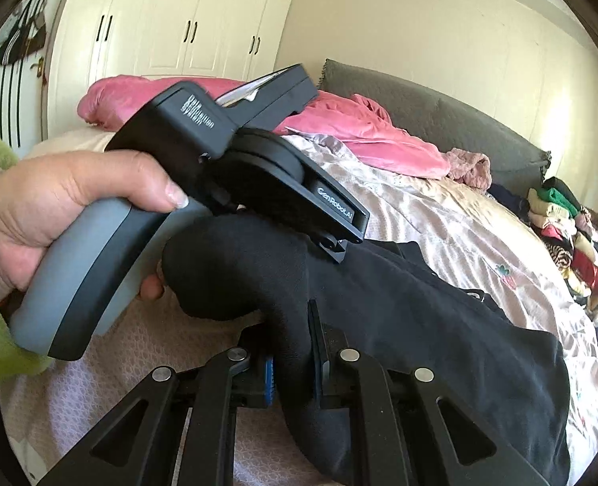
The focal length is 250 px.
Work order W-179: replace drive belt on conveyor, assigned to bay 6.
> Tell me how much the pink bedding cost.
The photo can't show its price.
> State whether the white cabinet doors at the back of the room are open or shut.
Shut
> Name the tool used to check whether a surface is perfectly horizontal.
A spirit level
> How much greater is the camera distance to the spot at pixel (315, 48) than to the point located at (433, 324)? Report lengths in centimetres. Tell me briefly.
176.0 cm farther.
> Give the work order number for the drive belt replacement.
The work order number is W-179.
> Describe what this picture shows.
A hand holds a black and grey handheld device over a bed with dark cloth on it, with black gripper jaws in the foreground and white cabinets behind.
